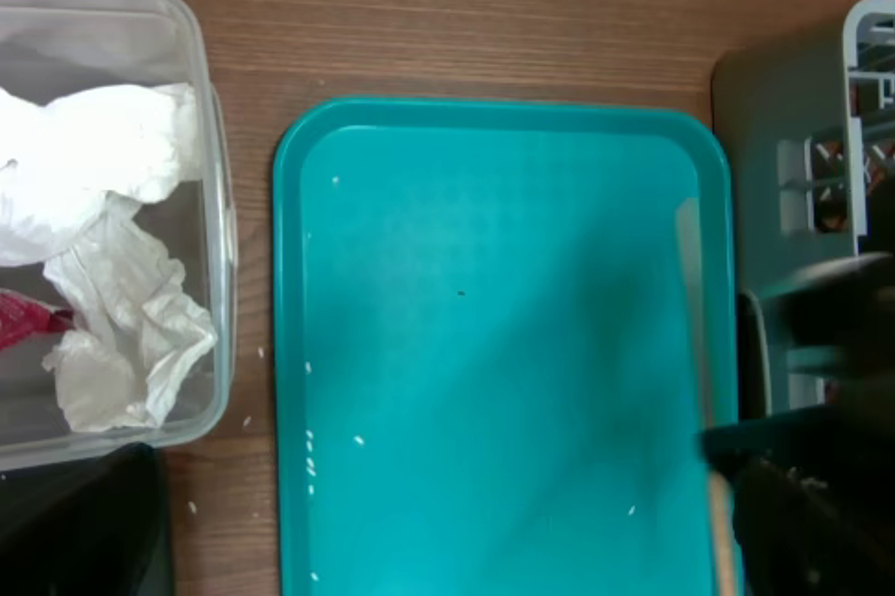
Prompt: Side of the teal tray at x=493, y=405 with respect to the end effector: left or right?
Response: Right.

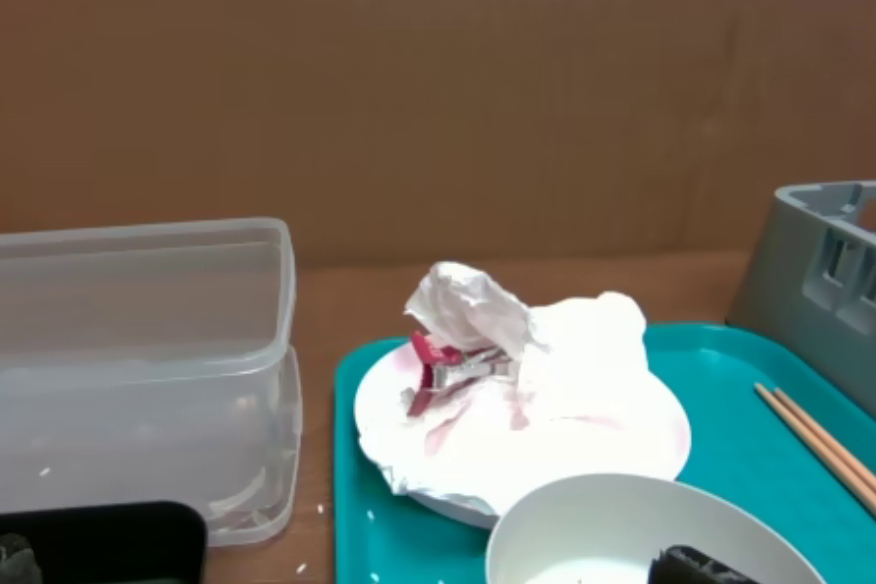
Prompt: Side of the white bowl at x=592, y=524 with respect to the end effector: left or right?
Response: Right.

